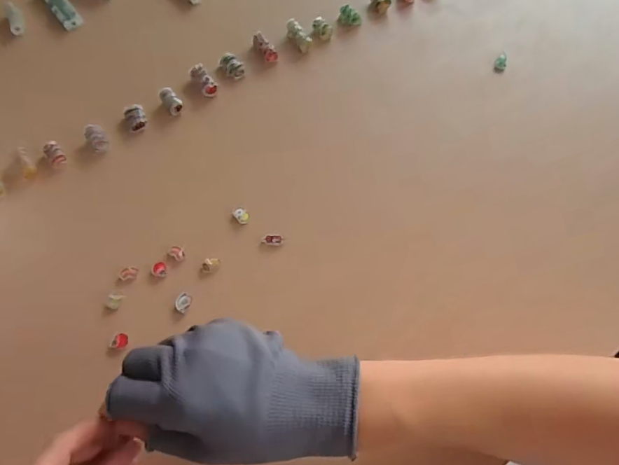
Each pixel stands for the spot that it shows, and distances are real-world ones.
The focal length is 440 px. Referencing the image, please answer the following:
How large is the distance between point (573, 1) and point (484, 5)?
3.98 inches

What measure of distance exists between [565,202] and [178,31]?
438mm

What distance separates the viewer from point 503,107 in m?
0.434

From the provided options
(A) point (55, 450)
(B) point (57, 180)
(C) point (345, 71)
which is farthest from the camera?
(C) point (345, 71)

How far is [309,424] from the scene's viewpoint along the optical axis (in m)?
0.245

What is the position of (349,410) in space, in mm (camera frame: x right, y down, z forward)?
(22, 100, 248)

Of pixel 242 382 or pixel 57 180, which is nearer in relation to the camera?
pixel 242 382

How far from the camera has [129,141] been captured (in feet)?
1.398

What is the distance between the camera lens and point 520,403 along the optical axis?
24.6 cm

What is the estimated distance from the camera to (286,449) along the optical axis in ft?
0.814

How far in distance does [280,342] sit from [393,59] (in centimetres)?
33.3

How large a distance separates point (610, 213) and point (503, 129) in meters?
0.119

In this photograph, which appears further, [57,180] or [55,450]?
[57,180]

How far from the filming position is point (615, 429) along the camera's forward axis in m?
0.237

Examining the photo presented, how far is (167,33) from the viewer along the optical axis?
49.5 cm

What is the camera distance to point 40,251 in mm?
372

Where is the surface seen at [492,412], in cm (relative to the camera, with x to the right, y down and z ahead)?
(10.2, 10.0, 24.6)

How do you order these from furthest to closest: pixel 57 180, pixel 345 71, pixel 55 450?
pixel 345 71, pixel 57 180, pixel 55 450

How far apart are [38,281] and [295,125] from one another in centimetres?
26.6

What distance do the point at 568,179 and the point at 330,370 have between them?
0.294m

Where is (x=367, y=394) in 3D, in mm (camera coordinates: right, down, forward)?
(33, 92, 251)

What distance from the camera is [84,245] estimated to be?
1.231 ft

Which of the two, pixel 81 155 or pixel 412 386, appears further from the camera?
pixel 81 155
